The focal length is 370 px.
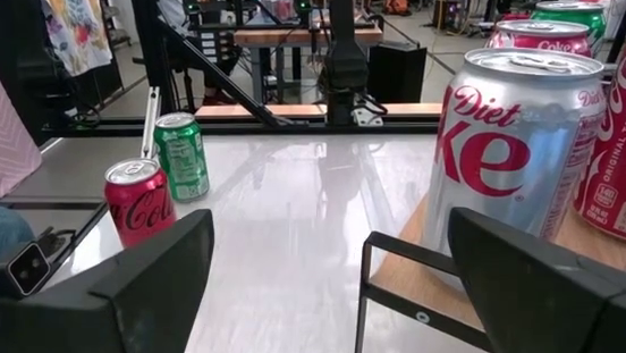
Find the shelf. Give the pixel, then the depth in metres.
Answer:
(402,279), 0.220 metres

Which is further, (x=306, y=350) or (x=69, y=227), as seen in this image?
(x=69, y=227)

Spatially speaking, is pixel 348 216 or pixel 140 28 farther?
pixel 140 28

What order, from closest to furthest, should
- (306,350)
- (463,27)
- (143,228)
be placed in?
(306,350) → (143,228) → (463,27)

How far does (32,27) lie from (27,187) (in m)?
2.49

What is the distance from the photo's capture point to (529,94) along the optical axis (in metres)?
0.15

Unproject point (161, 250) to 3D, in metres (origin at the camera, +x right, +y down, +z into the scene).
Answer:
(-0.032, 0.016, 0.077)

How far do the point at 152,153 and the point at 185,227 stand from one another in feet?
2.29

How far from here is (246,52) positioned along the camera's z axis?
2.69 metres

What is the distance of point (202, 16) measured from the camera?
2.46m

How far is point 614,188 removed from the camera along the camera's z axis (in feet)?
0.78

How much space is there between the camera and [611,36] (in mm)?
4421

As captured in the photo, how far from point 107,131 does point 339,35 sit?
55.8 cm

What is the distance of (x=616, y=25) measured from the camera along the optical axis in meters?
4.33

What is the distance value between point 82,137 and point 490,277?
0.94m

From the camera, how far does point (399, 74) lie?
9.579ft

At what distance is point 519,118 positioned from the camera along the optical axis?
150 mm

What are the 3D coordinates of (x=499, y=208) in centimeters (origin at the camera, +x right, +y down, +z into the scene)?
(8.5, 1.5, 17.0)
